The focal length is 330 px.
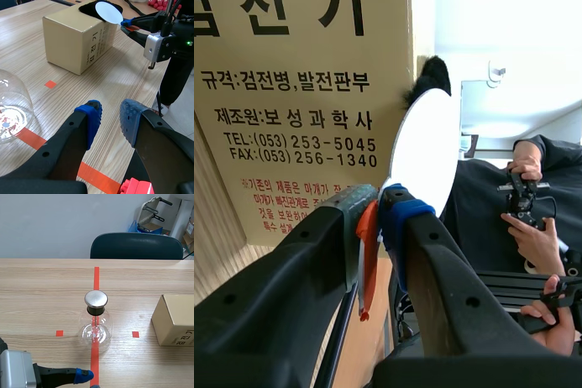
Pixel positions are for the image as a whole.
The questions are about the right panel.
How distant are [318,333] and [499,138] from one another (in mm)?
3069

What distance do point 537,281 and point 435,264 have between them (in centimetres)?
75.0

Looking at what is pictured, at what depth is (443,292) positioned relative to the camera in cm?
6.6

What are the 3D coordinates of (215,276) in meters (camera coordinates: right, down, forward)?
(-0.094, 0.045, 0.185)

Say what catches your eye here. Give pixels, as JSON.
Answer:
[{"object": "white disc", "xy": [426, 150]}]

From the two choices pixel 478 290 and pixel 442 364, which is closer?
pixel 442 364

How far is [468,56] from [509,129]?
0.774 m

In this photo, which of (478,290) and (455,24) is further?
(455,24)

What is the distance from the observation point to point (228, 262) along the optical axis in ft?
0.637

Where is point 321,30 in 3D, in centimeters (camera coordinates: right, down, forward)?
(-2.4, -5.9, 12.0)

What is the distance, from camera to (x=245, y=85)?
0.139m

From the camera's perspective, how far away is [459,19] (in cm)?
208.9

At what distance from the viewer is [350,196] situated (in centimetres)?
11.3

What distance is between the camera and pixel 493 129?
114.05 inches

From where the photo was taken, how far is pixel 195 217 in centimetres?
16.8

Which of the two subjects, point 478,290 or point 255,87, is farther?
point 255,87

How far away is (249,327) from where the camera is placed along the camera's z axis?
0.061m

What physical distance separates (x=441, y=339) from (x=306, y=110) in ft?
0.356
